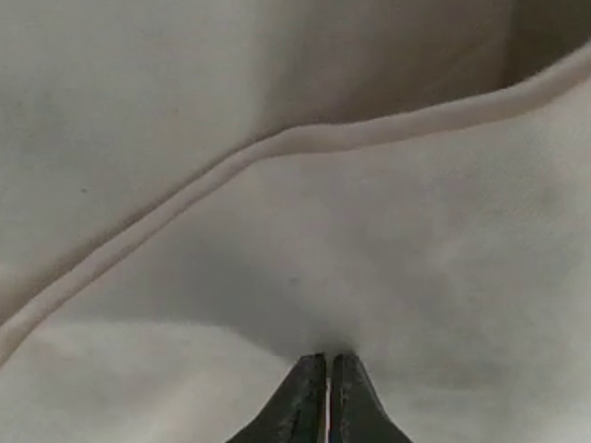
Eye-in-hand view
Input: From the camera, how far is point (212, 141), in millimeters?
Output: 128
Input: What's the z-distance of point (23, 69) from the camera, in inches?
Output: 4.4
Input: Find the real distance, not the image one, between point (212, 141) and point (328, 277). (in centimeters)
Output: 3.2
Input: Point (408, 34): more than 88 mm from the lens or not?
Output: Yes
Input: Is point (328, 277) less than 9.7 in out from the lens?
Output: Yes
